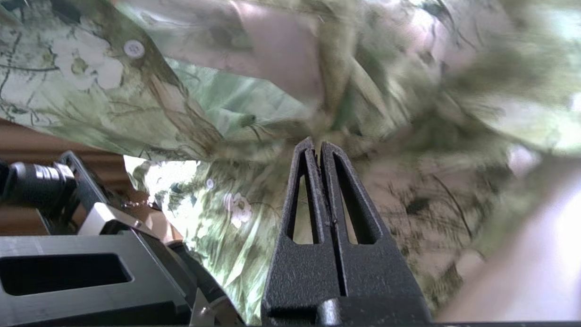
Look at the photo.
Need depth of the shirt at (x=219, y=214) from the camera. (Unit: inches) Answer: 15.0
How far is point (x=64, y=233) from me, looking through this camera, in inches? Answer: 24.9
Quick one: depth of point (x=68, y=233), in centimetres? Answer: 63.0
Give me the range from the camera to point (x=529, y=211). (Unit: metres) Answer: 0.191
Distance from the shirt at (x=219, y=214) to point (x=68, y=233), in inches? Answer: 17.8
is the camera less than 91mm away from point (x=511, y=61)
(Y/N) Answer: N
